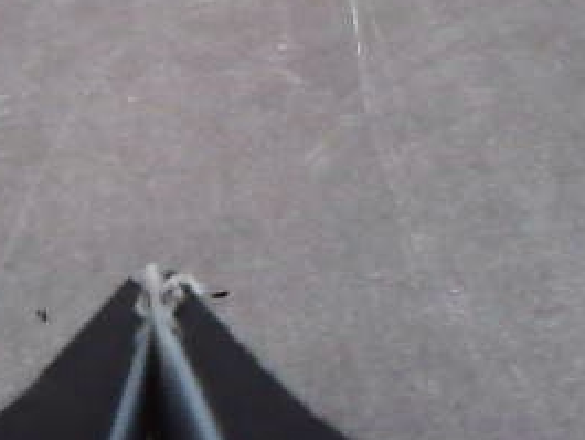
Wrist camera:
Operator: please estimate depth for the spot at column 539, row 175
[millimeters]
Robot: 349 millimeters, roughly.
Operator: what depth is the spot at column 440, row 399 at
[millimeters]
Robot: Looks like 274 millimeters.
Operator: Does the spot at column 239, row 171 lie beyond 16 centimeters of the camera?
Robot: yes
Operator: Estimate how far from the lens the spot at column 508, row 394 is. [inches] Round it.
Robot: Estimated at 11 inches.
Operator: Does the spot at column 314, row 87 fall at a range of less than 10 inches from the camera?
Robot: no
